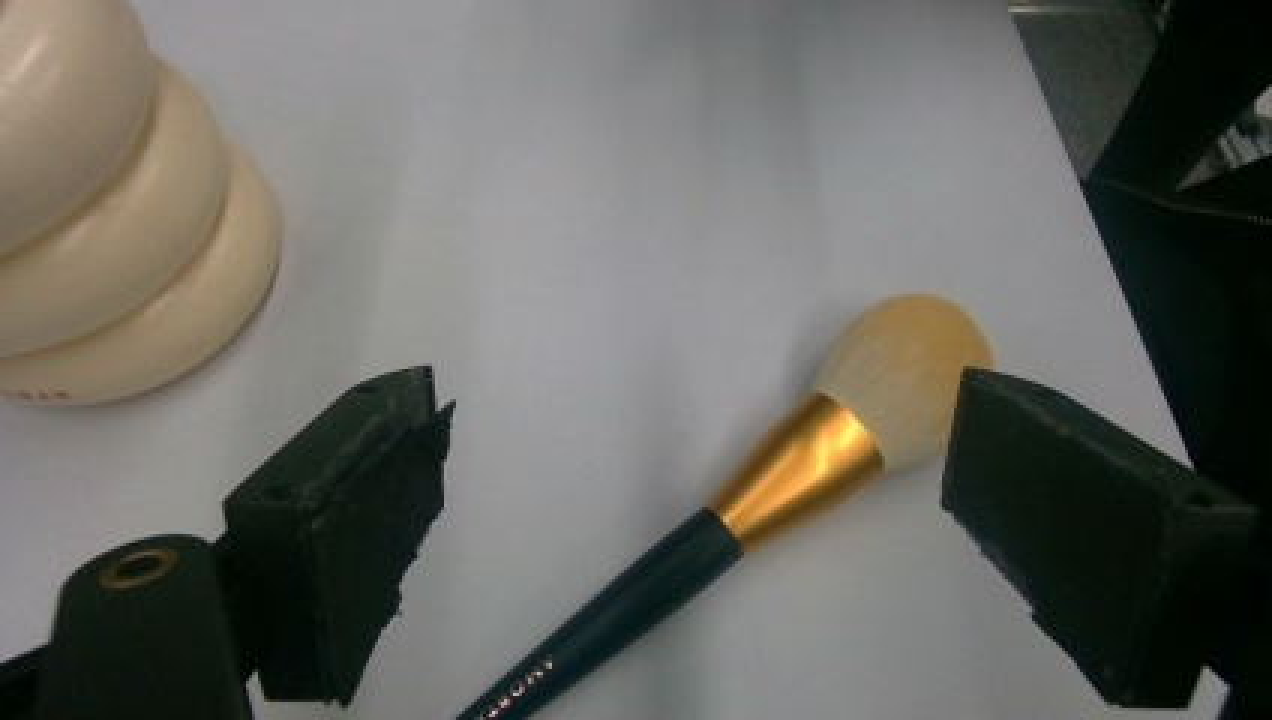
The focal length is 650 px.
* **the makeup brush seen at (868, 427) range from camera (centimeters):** 17.6
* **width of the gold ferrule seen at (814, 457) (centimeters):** 2.4
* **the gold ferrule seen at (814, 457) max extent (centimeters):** 4.5
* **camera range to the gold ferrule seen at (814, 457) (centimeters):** 17.6
